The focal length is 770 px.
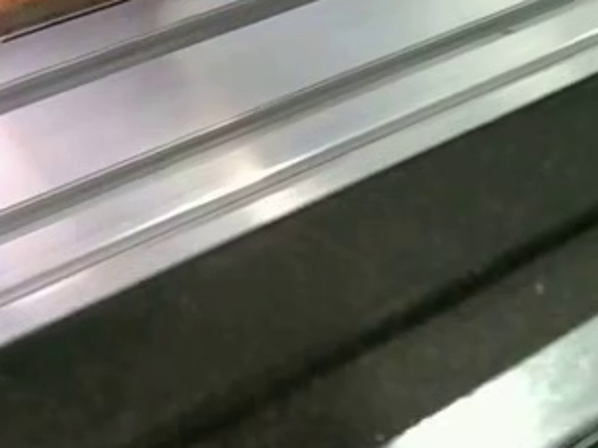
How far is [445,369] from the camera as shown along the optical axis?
0.041m

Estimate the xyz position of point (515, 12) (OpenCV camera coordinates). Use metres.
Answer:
(0.079, -0.077, 0.288)

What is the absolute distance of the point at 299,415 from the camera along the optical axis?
1.53 inches

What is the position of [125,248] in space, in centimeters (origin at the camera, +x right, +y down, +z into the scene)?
(-5.1, 0.7, 22.5)

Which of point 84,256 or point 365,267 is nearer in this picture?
point 365,267

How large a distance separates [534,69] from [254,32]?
10.1 centimetres

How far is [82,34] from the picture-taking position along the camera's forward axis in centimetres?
25.1

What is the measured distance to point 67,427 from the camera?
0.035m

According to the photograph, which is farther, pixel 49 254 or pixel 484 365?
pixel 49 254

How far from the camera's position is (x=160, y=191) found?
0.233 m

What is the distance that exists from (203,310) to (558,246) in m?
0.021

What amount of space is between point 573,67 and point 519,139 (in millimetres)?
258

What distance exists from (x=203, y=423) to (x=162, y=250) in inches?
7.61

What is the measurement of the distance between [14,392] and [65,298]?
18.8 centimetres

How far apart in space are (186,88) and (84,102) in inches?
1.25

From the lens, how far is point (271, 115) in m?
0.252

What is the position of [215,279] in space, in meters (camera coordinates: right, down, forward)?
(-0.004, 0.003, 0.040)

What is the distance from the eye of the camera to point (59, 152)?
23.2 centimetres

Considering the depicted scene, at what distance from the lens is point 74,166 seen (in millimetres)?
231

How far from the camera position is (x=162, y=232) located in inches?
9.01

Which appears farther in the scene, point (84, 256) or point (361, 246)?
point (84, 256)
